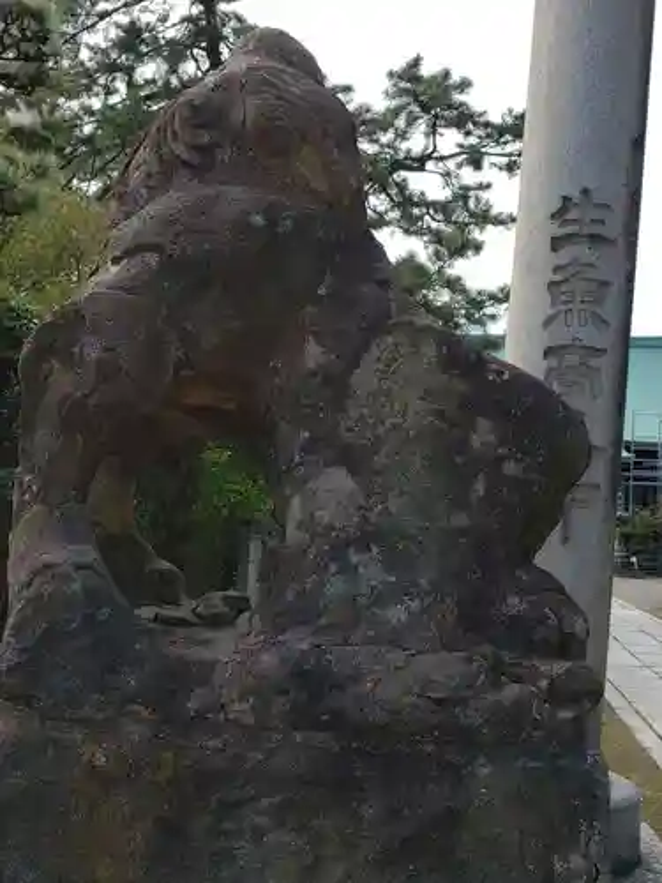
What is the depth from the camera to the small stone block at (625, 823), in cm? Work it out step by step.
Opposite edges: (622, 775), (623, 876)
Physical span parallel to the image plane ≈ 30.4 cm
Span in the image = √((623 - 622)² + (876 - 775)²) = 101 px
Focal length ≈ 1180 px
Depth = focal length · physical span / span in the image = 1180 · 30.4 / 101 = 355.2 cm
